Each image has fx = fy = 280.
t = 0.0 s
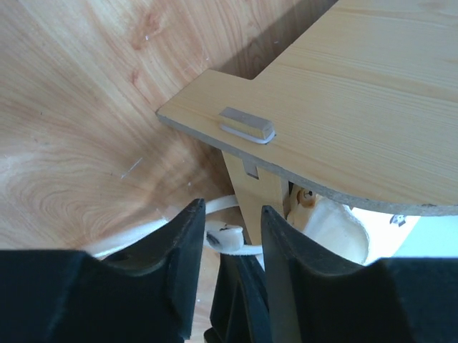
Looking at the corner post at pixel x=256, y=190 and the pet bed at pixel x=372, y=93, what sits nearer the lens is the pet bed.
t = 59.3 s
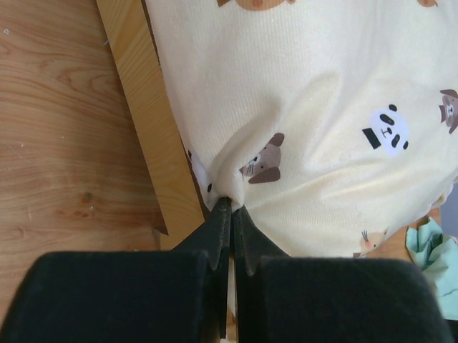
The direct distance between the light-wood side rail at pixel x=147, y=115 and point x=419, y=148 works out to 170 mm.
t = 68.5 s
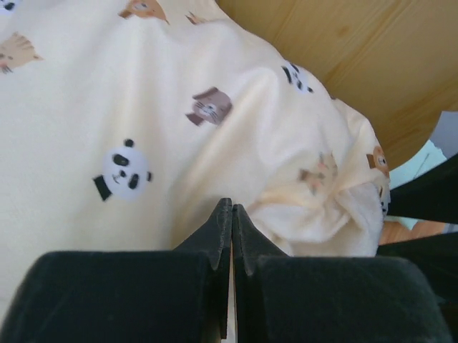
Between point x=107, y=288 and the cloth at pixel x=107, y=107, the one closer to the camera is point x=107, y=288.
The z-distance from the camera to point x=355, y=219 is 178 mm.
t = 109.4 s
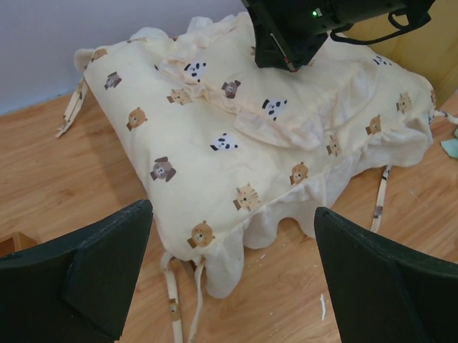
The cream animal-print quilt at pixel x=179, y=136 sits 326 mm from the camera.
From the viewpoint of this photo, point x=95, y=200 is 464 mm away.
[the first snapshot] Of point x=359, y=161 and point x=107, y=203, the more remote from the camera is point x=107, y=203.
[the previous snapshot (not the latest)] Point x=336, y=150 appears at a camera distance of 190 mm.
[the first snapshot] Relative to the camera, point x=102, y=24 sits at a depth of 157 mm.
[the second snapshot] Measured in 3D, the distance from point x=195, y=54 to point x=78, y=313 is 108 mm.
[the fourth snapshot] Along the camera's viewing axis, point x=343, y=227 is 109 mm out.
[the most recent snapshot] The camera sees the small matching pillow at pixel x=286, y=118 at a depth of 346 mm.
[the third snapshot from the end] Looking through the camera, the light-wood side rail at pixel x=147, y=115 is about 172 mm away.
